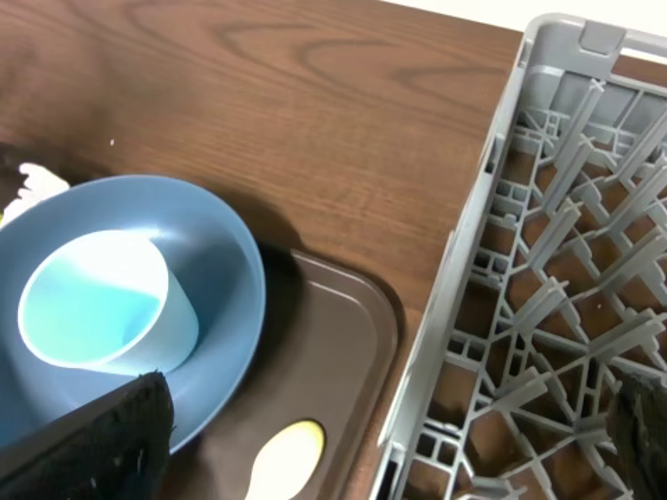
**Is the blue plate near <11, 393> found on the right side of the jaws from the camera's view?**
No.

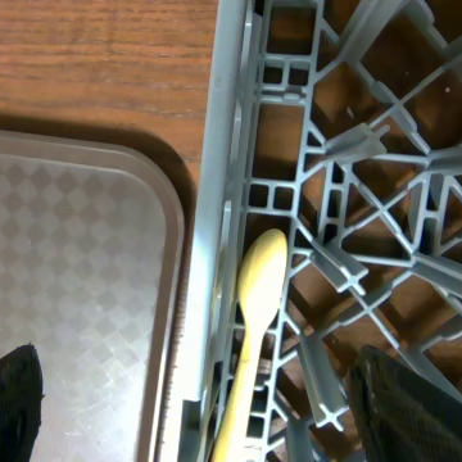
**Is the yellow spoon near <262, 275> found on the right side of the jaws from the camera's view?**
Yes.

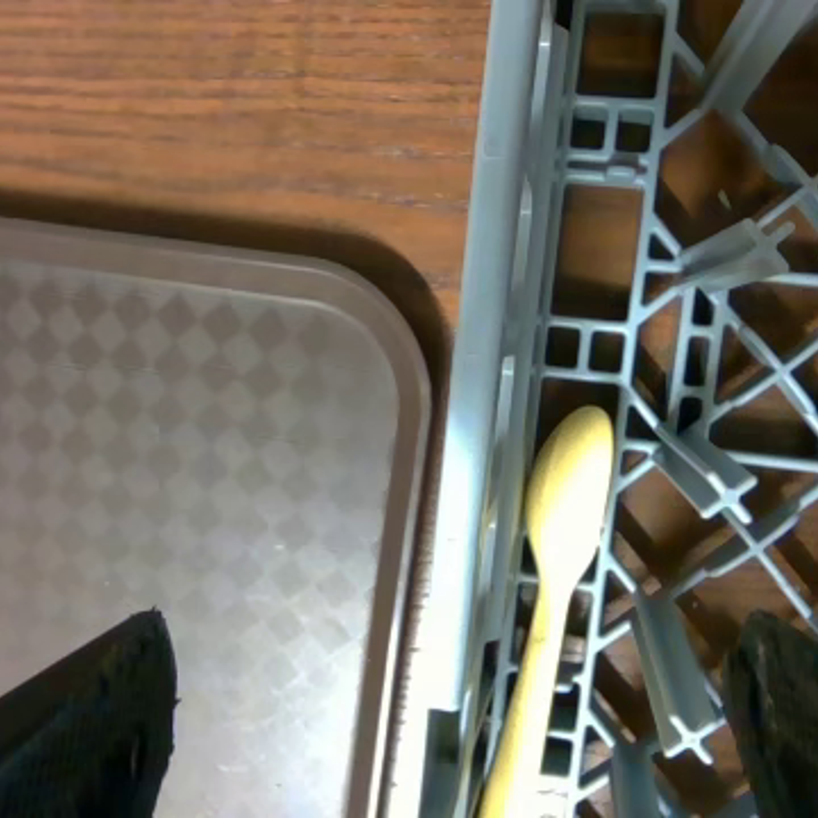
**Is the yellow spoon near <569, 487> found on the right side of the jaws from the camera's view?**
Yes.

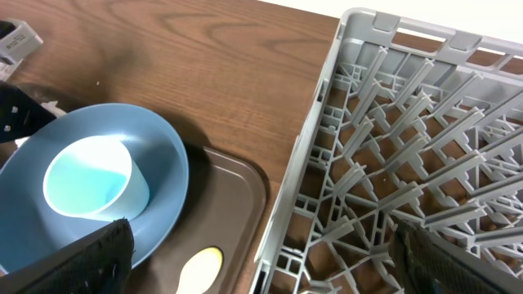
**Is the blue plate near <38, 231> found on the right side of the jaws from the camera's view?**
No.

